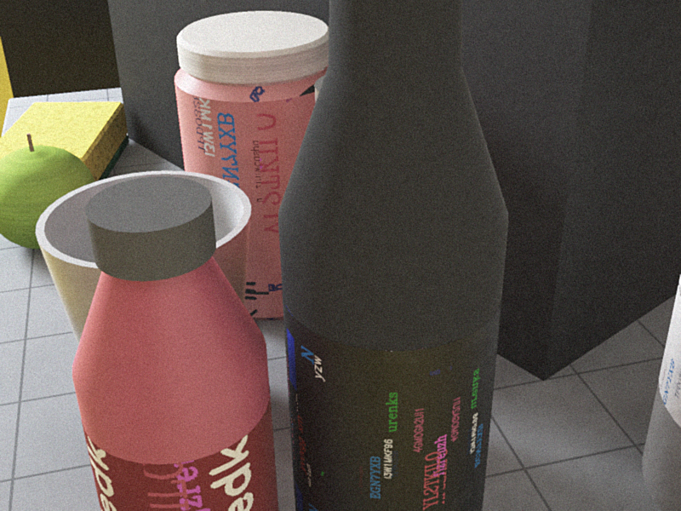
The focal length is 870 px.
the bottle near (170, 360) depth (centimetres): 20.8
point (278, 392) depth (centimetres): 38.1
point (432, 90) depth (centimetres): 19.6
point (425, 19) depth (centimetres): 18.8
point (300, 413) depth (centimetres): 24.2
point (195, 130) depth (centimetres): 38.3
